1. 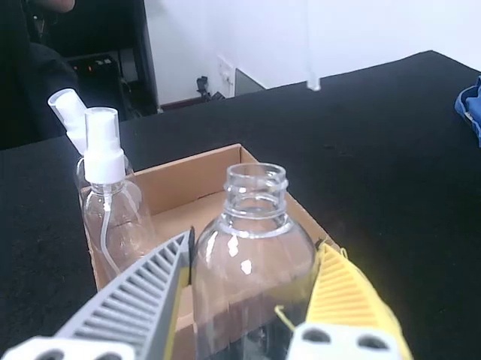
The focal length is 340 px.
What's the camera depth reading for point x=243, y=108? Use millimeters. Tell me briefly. It's roughly 545 mm from the lens.
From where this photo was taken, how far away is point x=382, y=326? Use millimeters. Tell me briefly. Its depth is about 80 mm.
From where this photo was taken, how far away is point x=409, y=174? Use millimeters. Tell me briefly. Point x=409, y=174 sits about 409 mm away.
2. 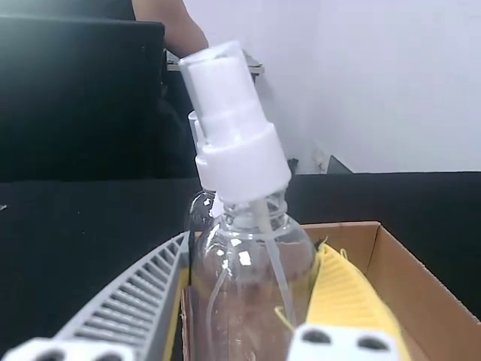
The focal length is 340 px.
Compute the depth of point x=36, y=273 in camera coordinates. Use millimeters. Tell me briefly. Looks like 289 mm.
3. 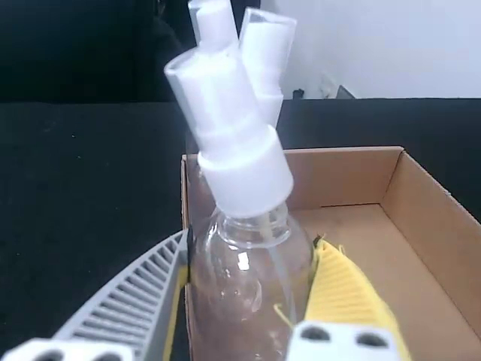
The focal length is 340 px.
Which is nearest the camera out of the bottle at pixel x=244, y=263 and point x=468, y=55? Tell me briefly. The bottle at pixel x=244, y=263 is closer.
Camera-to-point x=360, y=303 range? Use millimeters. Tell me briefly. Looks like 90 mm.
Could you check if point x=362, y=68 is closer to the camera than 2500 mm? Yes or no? yes
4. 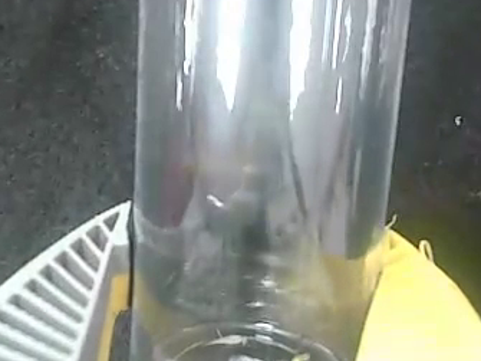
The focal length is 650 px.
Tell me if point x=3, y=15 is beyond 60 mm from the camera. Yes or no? yes
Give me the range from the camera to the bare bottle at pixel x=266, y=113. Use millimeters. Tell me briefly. Approximately 105 mm.
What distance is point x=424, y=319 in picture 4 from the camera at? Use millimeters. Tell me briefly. Its depth is about 104 mm.
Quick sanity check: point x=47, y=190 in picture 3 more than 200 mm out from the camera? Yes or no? yes
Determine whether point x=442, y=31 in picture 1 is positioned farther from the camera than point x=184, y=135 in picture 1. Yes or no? yes
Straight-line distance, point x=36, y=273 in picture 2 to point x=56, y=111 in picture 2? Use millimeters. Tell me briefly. ~343 mm
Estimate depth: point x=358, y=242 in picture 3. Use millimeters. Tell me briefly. Roughly 254 mm from the viewpoint.
